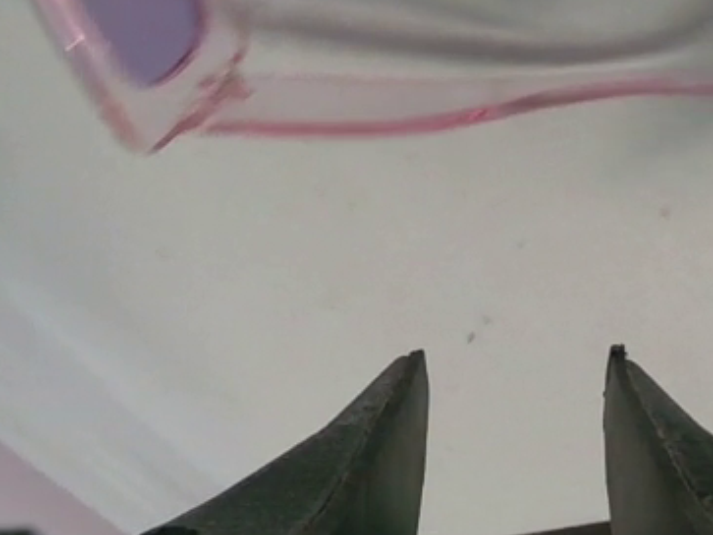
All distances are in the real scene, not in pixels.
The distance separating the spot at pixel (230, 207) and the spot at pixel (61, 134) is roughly 6.5cm.
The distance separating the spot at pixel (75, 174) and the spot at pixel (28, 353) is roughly 21.5cm.
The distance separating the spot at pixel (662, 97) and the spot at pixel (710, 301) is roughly 5.2cm.
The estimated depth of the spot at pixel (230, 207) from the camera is 26.2cm.
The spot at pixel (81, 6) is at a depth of 23.2cm.
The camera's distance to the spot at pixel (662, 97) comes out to 14.7cm.
